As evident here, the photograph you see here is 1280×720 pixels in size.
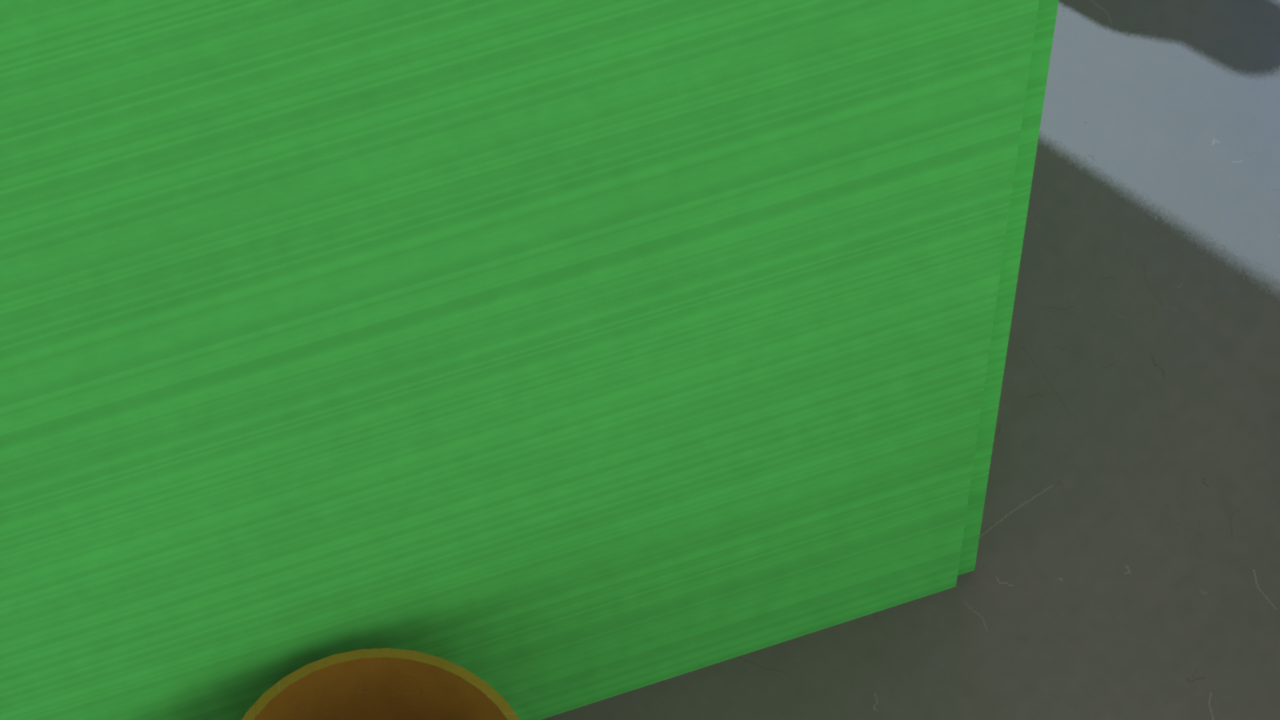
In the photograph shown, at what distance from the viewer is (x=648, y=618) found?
1412mm

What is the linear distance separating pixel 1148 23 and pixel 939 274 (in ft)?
1.007

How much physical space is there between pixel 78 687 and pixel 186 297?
0.178 m

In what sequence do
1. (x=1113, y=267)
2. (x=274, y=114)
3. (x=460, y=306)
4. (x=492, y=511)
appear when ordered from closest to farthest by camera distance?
(x=274, y=114)
(x=460, y=306)
(x=492, y=511)
(x=1113, y=267)

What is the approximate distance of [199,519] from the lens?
1275mm

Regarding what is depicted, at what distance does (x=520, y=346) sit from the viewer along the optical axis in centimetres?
126.4

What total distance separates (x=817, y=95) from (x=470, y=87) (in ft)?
0.347

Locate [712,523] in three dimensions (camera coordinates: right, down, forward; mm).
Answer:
(21, 48, 1380)

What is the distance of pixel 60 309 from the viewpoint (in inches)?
46.19

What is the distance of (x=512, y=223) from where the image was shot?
1216mm

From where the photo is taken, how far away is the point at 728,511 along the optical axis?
137.7cm

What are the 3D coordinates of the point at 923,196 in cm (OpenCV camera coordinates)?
(7.7, -4.5, 127.8)

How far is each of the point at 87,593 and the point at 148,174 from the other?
18.3cm

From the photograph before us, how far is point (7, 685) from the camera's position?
51.51 inches

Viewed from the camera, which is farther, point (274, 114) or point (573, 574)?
point (573, 574)

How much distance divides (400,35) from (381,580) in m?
0.248

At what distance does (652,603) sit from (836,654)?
0.252ft

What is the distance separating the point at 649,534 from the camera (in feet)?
4.499

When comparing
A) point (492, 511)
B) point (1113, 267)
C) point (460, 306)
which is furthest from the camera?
point (1113, 267)

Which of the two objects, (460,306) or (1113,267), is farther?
(1113,267)

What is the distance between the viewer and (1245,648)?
1457 millimetres

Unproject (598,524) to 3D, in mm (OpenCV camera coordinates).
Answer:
(-12, 48, 1356)

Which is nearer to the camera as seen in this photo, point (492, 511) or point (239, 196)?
point (239, 196)
